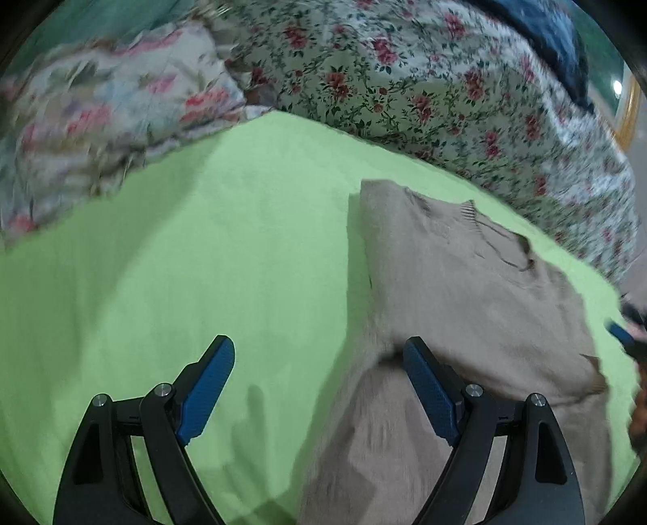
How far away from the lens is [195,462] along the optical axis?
0.09 m

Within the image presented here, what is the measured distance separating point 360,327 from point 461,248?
0.568 feet

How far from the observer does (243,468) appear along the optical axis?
0.10 metres

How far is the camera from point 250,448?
11.0cm

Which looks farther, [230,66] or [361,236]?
[230,66]

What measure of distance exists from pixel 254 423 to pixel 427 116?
0.44 m

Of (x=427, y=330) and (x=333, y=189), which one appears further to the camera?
(x=333, y=189)

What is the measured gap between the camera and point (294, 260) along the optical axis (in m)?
0.20

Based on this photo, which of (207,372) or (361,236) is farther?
(361,236)

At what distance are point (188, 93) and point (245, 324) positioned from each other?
302 millimetres

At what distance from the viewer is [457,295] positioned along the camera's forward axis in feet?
0.67

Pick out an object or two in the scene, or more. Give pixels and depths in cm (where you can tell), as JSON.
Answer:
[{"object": "floral quilt", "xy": [404, 81], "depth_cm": 27.3}, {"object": "green sheet", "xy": [182, 263], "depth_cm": 17.4}, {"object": "paler floral pillow", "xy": [113, 101]}, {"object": "dark blue cloth", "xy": [558, 40]}]

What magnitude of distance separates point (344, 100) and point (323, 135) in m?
0.08

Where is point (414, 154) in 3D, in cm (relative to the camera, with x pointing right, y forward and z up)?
(16.7, 38.2, 20.4)

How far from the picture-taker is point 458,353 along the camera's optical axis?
0.514ft

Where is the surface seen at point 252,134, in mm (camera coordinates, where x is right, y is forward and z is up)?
(-89, 293, 184)

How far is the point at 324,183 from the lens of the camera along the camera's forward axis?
0.27m

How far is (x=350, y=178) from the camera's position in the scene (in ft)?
0.93
